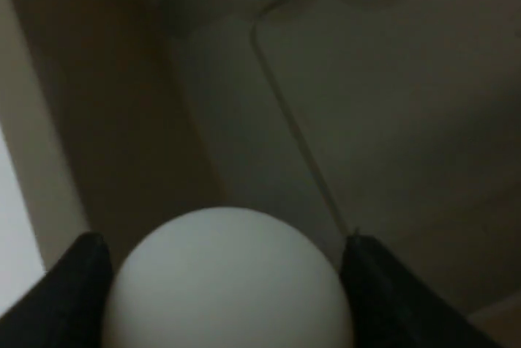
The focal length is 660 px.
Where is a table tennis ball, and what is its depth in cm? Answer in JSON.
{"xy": [227, 305], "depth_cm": 8.9}
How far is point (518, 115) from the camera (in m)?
0.229
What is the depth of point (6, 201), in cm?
26.7
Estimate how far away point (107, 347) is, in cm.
9.5
